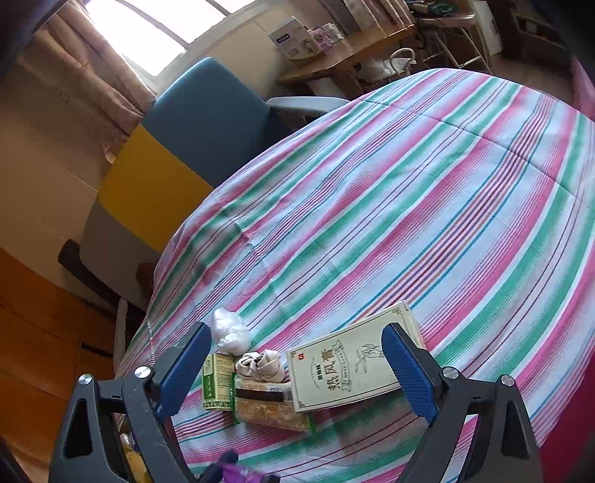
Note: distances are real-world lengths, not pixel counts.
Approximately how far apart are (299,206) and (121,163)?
81.8 cm

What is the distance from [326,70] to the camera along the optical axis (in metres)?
0.532

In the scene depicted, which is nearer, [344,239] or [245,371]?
[245,371]

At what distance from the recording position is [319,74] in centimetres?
57.3

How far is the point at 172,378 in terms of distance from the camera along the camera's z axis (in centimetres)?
6.8

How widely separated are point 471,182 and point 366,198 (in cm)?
12.2

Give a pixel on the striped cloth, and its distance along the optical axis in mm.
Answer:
(409, 193), 212 mm

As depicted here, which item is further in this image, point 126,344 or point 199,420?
point 126,344

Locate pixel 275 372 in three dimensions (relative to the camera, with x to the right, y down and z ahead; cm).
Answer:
(-1.9, 10.4, 19.3)

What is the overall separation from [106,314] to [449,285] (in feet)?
5.899

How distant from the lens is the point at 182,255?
38.9 cm

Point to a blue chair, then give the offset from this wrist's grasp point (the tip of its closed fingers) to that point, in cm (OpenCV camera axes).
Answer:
(212, 115), offset (-30.0, -55.4, 53.2)

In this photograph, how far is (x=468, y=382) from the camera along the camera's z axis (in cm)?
5.6

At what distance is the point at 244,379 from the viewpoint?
0.207m

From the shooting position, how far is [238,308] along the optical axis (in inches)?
11.51

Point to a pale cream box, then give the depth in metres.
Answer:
(346, 368), 0.137 metres

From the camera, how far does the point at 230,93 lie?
2.097 ft

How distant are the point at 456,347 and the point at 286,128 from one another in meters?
0.847

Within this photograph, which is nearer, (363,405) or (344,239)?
(363,405)

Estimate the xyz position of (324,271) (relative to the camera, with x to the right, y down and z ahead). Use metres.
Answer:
(0.030, 0.012, 0.237)

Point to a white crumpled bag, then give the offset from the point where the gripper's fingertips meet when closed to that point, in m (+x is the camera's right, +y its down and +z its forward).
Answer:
(231, 333), offset (-0.073, 0.045, 0.109)
